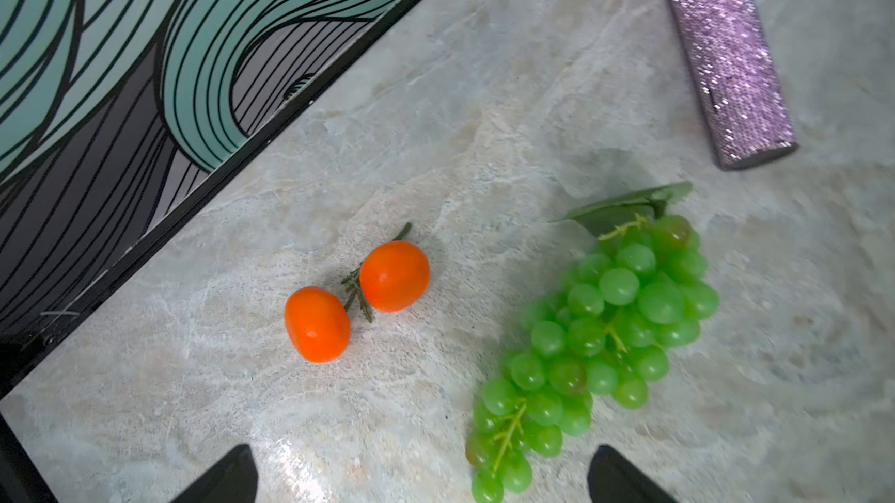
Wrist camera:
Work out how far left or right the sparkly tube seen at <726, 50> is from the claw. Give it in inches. About 8.0 in to the right, I think.
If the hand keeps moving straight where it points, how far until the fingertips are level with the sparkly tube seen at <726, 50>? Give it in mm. Approximately 197 mm.
